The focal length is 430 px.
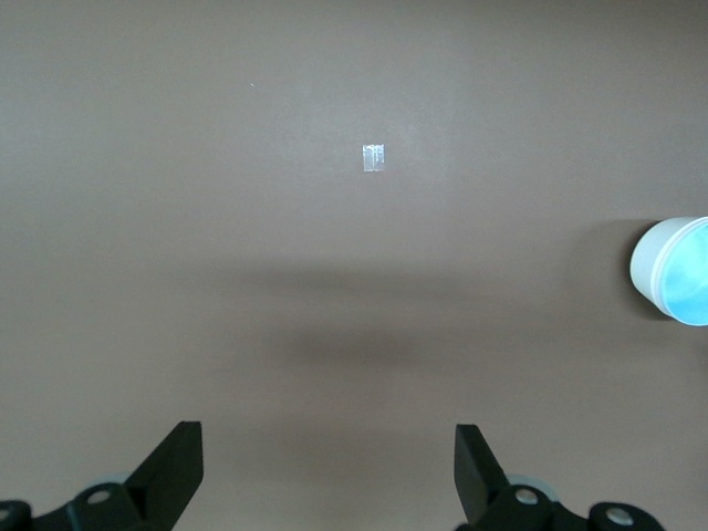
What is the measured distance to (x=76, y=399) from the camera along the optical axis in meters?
0.57

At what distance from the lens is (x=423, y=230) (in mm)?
517

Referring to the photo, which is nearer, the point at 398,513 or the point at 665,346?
the point at 665,346

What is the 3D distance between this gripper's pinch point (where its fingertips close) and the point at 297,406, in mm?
422

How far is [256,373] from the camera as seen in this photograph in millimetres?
556

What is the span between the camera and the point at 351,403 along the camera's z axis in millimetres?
560

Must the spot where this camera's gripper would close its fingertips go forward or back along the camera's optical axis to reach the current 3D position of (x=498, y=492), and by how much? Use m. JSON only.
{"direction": "back", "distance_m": 0.053}

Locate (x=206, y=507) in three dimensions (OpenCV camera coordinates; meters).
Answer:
(-0.212, 0.332, 0.596)

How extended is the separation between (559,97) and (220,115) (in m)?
0.39

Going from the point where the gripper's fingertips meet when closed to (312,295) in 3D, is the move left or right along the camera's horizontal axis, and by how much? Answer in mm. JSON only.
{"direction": "left", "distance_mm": 46}

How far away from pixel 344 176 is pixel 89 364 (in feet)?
1.36

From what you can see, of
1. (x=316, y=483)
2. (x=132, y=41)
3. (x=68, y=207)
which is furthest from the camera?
(x=316, y=483)

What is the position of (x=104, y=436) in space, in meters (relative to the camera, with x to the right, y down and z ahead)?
(-0.345, 0.226, 0.579)

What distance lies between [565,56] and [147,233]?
0.53 m

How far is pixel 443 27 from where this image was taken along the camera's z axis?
473 millimetres

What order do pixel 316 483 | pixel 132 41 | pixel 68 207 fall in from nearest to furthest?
pixel 132 41, pixel 68 207, pixel 316 483

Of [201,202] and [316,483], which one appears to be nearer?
[201,202]

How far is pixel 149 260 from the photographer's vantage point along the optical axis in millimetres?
531

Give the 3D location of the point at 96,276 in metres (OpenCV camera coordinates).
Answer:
(-0.329, 0.007, 0.537)

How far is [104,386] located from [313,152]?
16.29 inches

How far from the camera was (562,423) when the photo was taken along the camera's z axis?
1.830 feet

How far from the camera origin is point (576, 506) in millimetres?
580

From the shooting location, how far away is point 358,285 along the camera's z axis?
53.1 cm

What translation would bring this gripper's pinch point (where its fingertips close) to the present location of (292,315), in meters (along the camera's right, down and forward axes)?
(-0.071, -0.005, 0.376)

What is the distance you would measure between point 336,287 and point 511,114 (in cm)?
28.7

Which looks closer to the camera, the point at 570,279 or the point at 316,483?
the point at 570,279
